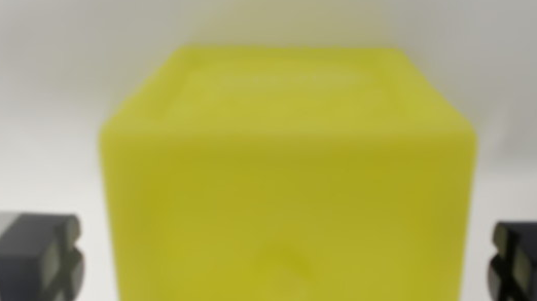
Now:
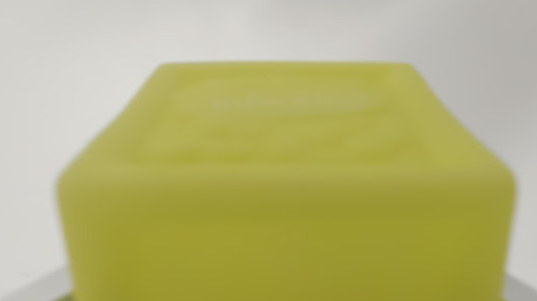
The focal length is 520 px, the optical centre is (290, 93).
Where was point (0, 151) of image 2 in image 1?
out of view
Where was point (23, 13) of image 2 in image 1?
out of view
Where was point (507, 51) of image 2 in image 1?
out of view
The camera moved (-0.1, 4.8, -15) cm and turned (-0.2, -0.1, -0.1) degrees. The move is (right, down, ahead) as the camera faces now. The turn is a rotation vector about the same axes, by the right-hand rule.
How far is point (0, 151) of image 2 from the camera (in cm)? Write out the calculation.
Match in image 1: out of view, so can't triangulate
Depth by eye: about 30.3 cm
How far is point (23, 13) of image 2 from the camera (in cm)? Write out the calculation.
Match in image 1: out of view, so can't triangulate
Depth by eye: about 27.8 cm
